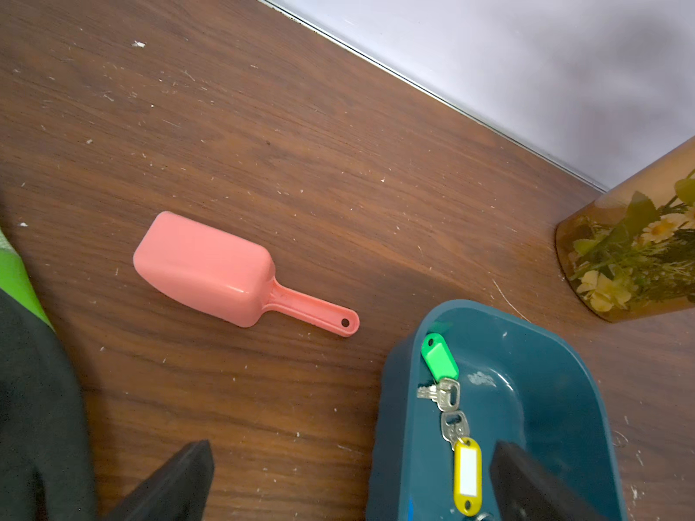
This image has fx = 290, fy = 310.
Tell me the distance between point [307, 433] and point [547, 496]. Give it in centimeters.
Just about 15.7 centimeters.
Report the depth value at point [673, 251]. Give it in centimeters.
Depth: 29.3 centimeters.
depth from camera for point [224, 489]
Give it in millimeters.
Close to 161 millimeters.
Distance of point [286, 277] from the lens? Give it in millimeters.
It's 229 millimeters away.
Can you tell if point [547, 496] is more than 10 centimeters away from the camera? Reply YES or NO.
NO
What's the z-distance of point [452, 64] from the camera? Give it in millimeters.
Roughly 422 millimeters from the viewpoint.
